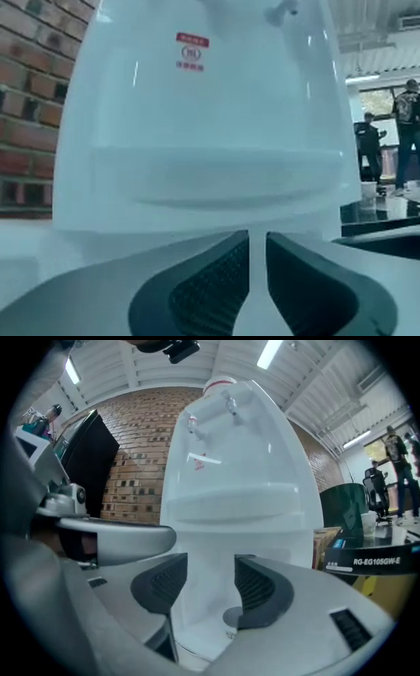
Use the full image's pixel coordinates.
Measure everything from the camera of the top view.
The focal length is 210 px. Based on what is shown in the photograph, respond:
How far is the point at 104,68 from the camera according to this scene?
0.496ft

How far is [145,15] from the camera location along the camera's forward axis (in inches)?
6.71

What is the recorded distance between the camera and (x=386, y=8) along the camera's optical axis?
166.1 centimetres

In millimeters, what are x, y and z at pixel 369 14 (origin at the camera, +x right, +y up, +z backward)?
(2211, 2150, -1854)

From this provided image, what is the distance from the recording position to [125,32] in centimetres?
16.0

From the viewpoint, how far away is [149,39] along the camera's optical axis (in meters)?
0.173

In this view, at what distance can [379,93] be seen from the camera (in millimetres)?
2927

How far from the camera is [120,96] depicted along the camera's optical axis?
0.519ft

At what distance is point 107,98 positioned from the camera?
0.504 ft

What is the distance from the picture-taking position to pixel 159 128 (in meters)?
0.170
